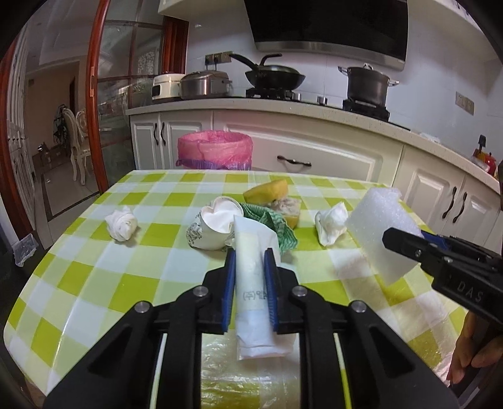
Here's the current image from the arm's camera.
Does reaching the black wok with the camera take a longer move than reaching the yellow sponge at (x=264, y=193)? -> yes
If a detector's box for the white tissue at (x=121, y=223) landed squarely on the yellow sponge, is the box displaced to the right or left of where it belongs? -> right
Starting a slow upward pan at the bottom of the picture, which would a viewer see before the other: the black wok or the yellow sponge? -> the yellow sponge
Splitting the image down the middle and listing items per half, on which half's list, left or right, does the white tissue not appear? -> right
If the two objects were slid sideways until they lined up along the camera's line of sight, which would be blocked from view, the white tissue or the black wok? -> the black wok
